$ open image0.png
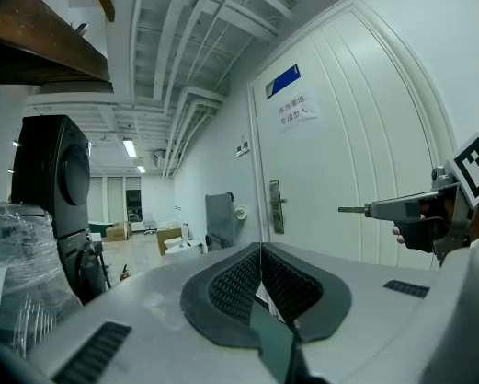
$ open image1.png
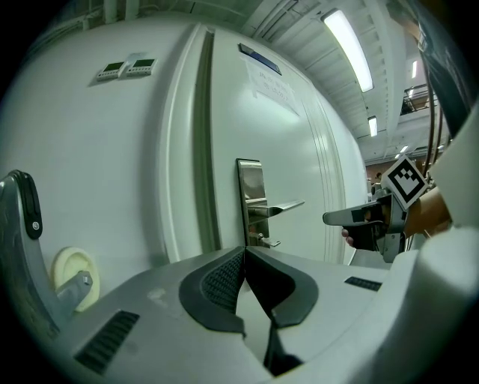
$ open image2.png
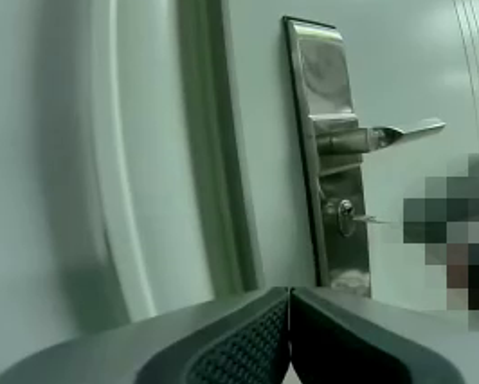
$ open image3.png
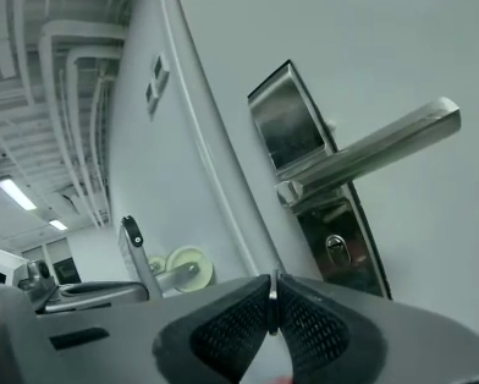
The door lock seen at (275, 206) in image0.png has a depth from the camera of 0.85 m.
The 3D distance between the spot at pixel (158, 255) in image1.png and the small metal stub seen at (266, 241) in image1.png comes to 0.24 m.
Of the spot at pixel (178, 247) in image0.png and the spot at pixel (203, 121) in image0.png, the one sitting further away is the spot at pixel (178, 247) in image0.png.
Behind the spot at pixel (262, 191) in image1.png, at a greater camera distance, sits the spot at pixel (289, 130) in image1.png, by 0.12 m.
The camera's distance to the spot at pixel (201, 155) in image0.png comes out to 2.17 m.
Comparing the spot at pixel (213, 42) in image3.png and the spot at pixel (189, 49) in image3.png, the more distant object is the spot at pixel (189, 49) in image3.png.
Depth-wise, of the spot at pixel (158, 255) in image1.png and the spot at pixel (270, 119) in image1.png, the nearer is the spot at pixel (158, 255) in image1.png.
